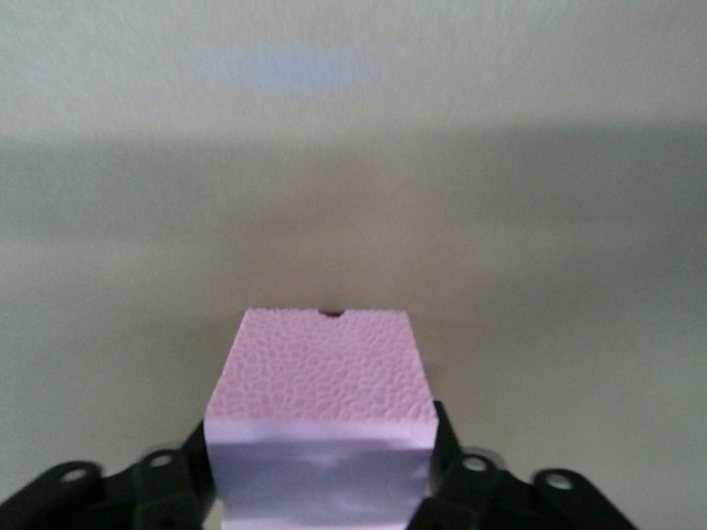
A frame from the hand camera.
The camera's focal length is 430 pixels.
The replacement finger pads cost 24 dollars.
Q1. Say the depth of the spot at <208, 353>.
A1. 16.5 centimetres.

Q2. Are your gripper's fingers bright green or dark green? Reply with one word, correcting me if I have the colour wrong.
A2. Black

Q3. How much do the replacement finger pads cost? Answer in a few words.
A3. 24 dollars

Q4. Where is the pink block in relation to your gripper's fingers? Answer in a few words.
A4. Between the two fingers

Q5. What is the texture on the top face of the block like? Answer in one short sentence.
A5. It has a pebbled, leather-like texture.

